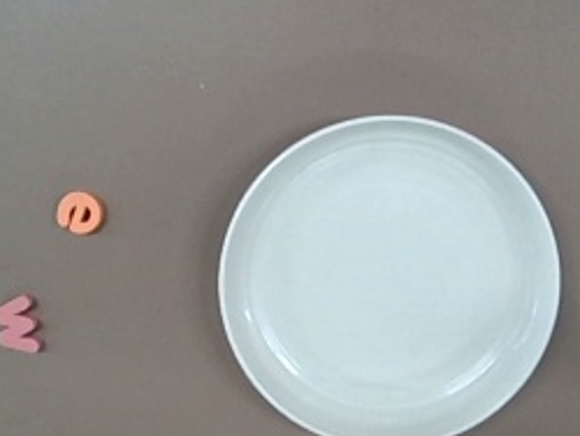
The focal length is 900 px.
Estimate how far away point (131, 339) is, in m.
0.557
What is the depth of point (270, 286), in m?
0.540
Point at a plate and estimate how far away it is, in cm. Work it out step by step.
Pixel: (390, 256)
Endpoints: (219, 282), (557, 282)
Size in pixels = 557 − 219 = 338 px
Physical size ≈ 19.8 cm
Depth = focal length × physical size ÷ size in pixels = 900 × 19.8 ÷ 338 = 52.7 cm
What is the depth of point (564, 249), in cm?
54.2
